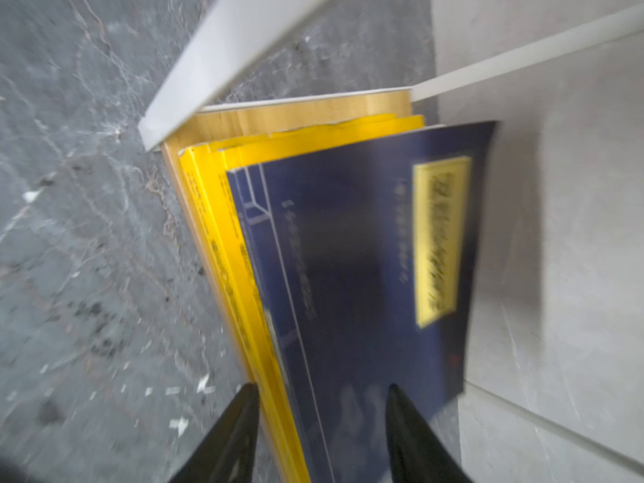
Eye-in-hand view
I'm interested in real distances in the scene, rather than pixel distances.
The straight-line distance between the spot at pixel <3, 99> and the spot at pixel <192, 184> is three inches.
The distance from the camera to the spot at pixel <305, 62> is eight inches.
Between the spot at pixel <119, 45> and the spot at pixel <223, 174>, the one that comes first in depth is the spot at pixel <223, 174>.
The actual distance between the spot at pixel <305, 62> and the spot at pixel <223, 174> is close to five inches.
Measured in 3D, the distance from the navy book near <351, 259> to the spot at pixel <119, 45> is six inches.
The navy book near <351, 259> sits five inches from the camera.
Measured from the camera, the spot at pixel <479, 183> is six inches away.
